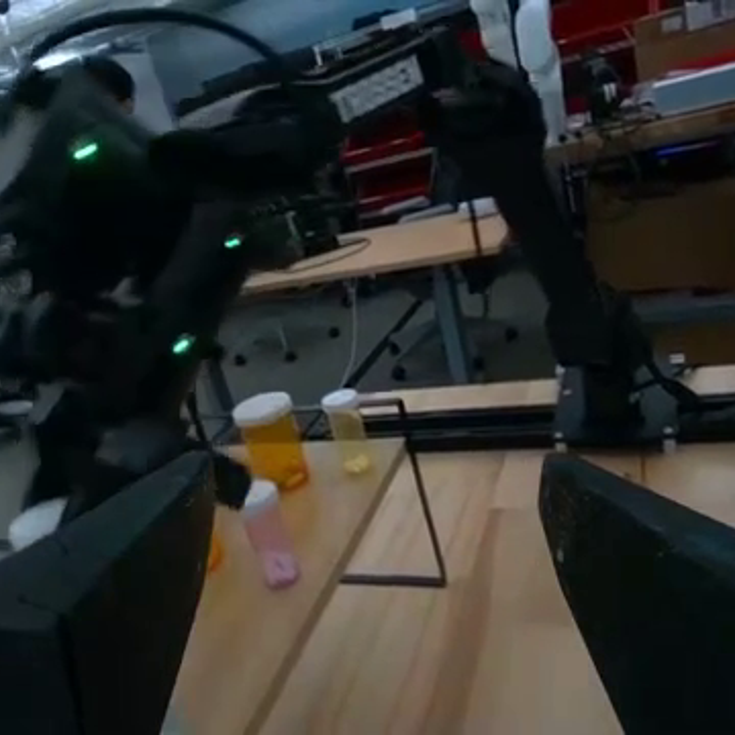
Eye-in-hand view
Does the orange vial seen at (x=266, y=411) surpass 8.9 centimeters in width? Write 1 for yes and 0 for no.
0
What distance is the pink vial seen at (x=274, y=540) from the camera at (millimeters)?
About 388 millimeters.
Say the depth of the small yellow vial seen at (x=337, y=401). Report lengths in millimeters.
About 481 millimeters.
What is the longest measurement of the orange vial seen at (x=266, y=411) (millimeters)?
About 77 millimeters.
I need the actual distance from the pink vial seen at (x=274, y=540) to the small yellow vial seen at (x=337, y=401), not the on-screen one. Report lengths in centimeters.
About 12.7 centimeters.
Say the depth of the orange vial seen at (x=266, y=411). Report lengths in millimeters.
About 492 millimeters.
